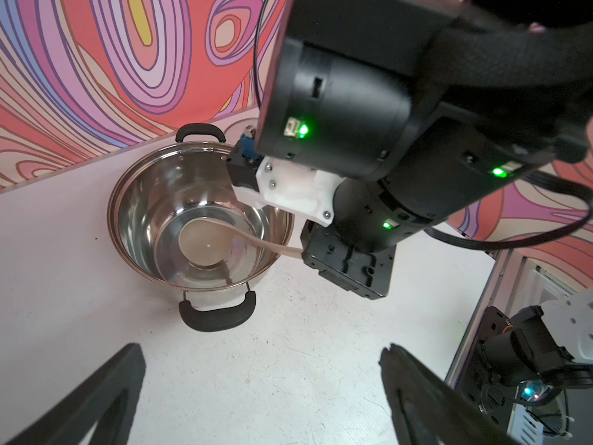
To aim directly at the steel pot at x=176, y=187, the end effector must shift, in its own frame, down.
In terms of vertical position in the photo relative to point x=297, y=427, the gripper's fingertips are further up.
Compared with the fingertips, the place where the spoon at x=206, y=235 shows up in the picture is higher.
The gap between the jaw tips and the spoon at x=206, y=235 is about 384 mm.
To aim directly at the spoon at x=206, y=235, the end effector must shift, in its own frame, down.
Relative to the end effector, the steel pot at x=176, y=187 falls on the left.
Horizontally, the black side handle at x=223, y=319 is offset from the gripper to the left.
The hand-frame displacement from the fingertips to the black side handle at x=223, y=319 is 42 mm to the left, 121 mm down and 129 mm forward.
